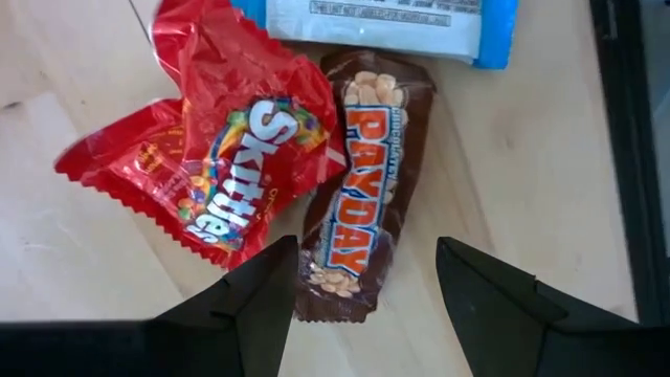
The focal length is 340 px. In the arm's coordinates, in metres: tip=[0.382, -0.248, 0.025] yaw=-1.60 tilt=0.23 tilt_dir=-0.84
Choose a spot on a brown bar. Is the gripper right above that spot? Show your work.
Brown bar: pixel (352, 199)
Where the gripper would land: (367, 248)
Offset right in the picture ≈ -0.005 m
Offset up in the picture ≈ 0.017 m
Picture right, in the arm's axes = (cos(yaw), sin(yaw)) = (cos(-1.60), sin(-1.60)) = (-0.029, -1.000)
Picture up, in the arm's axes = (-sin(yaw), cos(yaw)) = (1.000, -0.029)
Move = offset right · picture right + offset up · picture up = -0.005 · (-0.029, -1.000) + 0.017 · (1.000, -0.029) = (0.017, 0.005) m
Target = tip + move = (0.382, -0.248) + (0.017, 0.005) = (0.399, -0.243) m
Length of the move = √(0.017² + 0.005²) = 0.018 m
Lined up (within 0.02 m)? 0.018 < 0.02, so yes
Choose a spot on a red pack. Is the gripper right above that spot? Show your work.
Red pack: pixel (226, 167)
Where the gripper would land: (367, 248)
Offset right in the picture ≈ -0.043 m
Offset up in the picture ≈ 0.029 m
Picture right, in the arm's axes = (cos(yaw), sin(yaw)) = (cos(-1.60), sin(-1.60)) = (-0.029, -1.000)
Picture up, in the arm's axes = (-sin(yaw), cos(yaw)) = (1.000, -0.029)
Move = offset right · picture right + offset up · picture up = -0.043 · (-0.029, -1.000) + 0.029 · (1.000, -0.029) = (0.030, 0.042) m
Target = tip + move = (0.382, -0.248) + (0.030, 0.042) = (0.412, -0.206) m
Length of the move = √(0.030² + 0.042²) = 0.052 m
Lined up (within 0.02 m)? 0.052 ≥ 0.02, so no
